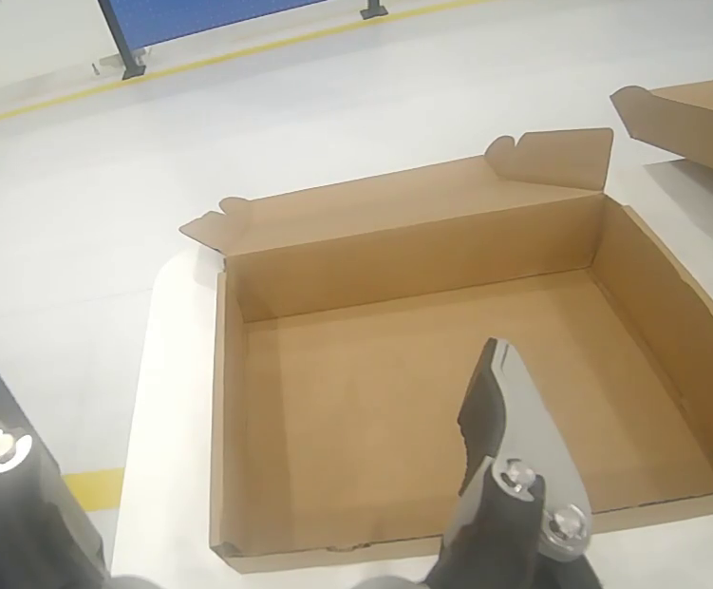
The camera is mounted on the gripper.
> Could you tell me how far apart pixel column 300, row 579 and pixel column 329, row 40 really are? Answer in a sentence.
Pixel column 300, row 579 and pixel column 329, row 40 sit about 290 centimeters from each other.
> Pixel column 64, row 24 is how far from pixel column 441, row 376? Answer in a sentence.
The real-world distance between pixel column 441, row 376 and pixel column 64, row 24 is approximately 324 centimeters.
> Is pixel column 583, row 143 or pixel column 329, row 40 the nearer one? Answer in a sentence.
For pixel column 583, row 143 versus pixel column 329, row 40, closer to the camera is pixel column 583, row 143.
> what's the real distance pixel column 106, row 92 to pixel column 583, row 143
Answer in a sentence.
The Euclidean distance from pixel column 106, row 92 to pixel column 583, row 143 measures 298 centimeters.
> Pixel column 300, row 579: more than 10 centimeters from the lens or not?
yes
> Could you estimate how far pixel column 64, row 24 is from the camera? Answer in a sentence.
Looking through the camera, pixel column 64, row 24 is about 246 centimeters away.
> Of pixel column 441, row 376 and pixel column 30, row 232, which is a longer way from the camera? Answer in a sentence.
Ranking pixel column 441, row 376 and pixel column 30, row 232 by depth, the farther comes out as pixel column 30, row 232.
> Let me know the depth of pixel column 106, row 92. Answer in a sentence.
From the lens, pixel column 106, row 92 is about 260 centimeters away.
